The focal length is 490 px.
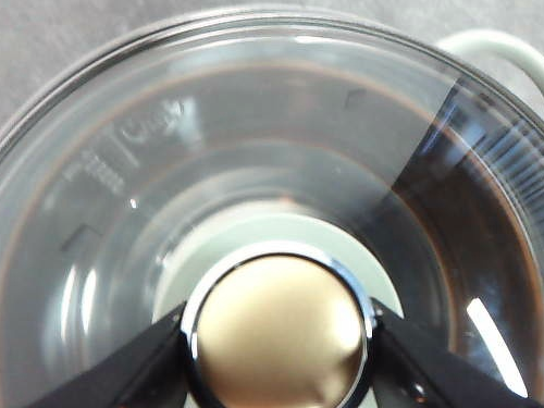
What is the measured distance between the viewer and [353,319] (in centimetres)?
10.7

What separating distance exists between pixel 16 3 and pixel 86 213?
0.25 m

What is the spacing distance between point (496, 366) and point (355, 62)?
11.4 centimetres

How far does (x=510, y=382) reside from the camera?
16.4 cm

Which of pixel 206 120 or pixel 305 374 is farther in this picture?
pixel 206 120

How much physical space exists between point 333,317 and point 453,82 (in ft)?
0.34

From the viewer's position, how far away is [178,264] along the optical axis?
12.9cm

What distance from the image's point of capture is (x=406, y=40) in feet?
0.55

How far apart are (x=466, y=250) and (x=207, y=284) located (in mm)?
107

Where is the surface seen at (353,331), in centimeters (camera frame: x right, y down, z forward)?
(1.8, 2.8, 10.7)

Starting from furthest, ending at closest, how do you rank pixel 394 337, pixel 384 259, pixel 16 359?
pixel 384 259 > pixel 16 359 > pixel 394 337

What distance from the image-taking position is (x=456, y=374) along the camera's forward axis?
3.46 inches

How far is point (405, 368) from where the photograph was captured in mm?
96

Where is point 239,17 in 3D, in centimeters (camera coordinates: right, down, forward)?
(-1.0, -6.0, 16.2)

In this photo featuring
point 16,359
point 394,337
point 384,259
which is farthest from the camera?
point 384,259

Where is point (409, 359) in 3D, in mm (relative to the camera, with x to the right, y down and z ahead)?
(27, 30, 95)

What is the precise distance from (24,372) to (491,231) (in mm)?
163

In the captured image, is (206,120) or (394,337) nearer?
(394,337)

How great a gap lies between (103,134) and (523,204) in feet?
0.47

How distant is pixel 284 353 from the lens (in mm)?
106

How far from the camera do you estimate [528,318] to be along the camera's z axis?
6.55 inches

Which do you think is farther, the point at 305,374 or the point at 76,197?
the point at 76,197

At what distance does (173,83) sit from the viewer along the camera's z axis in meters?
0.17
